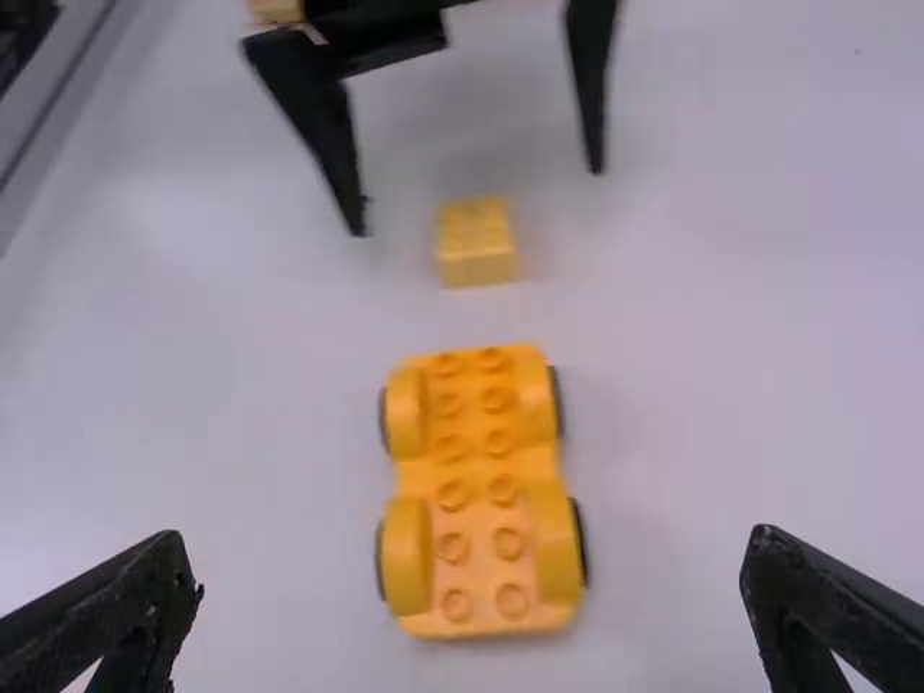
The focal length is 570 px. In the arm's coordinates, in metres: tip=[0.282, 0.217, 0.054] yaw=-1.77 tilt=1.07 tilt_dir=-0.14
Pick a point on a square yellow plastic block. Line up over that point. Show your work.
Square yellow plastic block: pixel (477, 251)
Where the gripper would land: (498, 632)
Gap right in the picture ≈ -0.004 m
Gap up in the picture ≈ 0.144 m
Picture right, in the arm's axes = (cos(yaw), sin(yaw)) = (cos(-1.77), sin(-1.77)) = (-0.198, -0.980)
Picture up, in the arm's axes = (-sin(yaw), cos(yaw)) = (0.980, -0.198)
Move = gap right * picture right + gap up * picture up = -0.004 * (-0.198, -0.980) + 0.144 * (0.980, -0.198) = (0.142, -0.025) m
New position = tip + move = (0.282, 0.217) + (0.142, -0.025) = (0.424, 0.192) m
Distance to move = sqrt(0.142^2 + (-0.025)^2) = 0.144 m
Lined up to begin with (within 0.02 m)? 0.144 >= 0.02, so no
